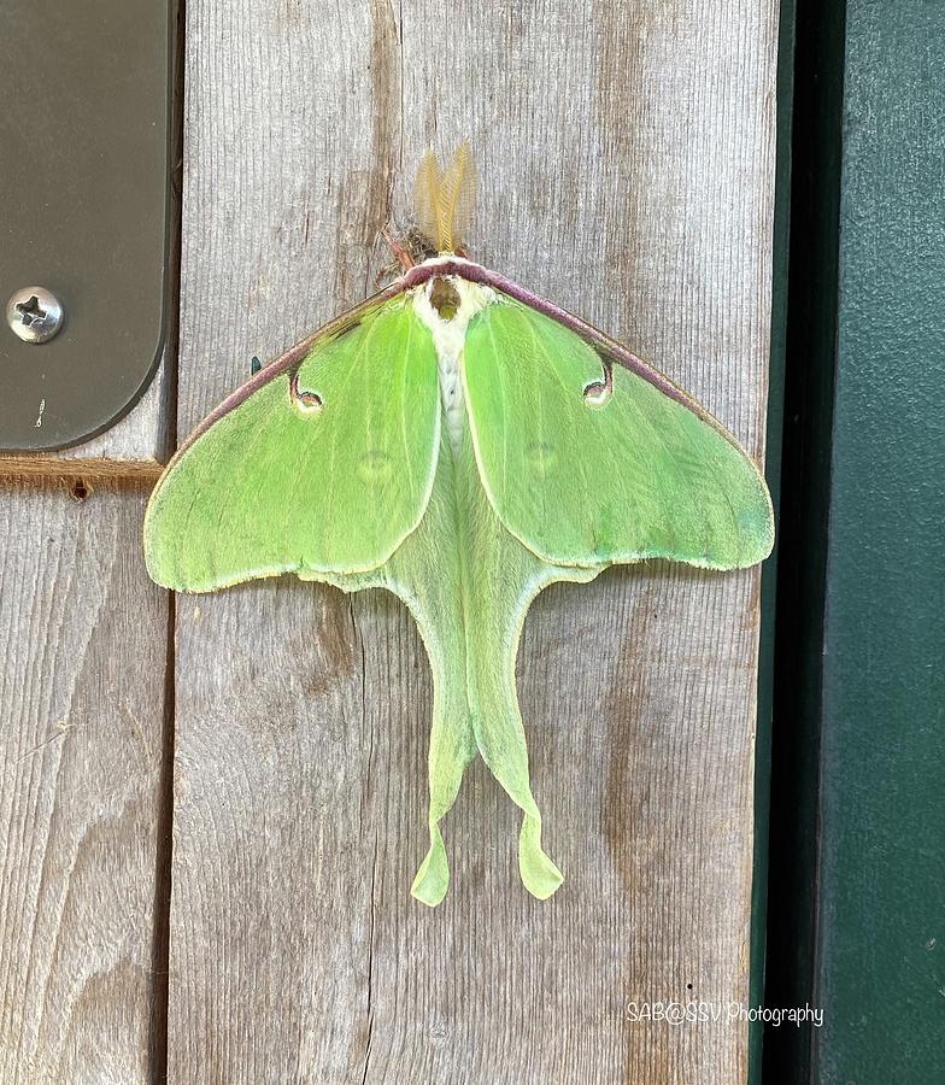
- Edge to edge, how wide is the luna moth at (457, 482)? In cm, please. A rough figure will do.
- Just about 9 centimetres.
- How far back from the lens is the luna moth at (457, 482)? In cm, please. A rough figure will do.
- The luna moth at (457, 482) sits about 20 centimetres away.
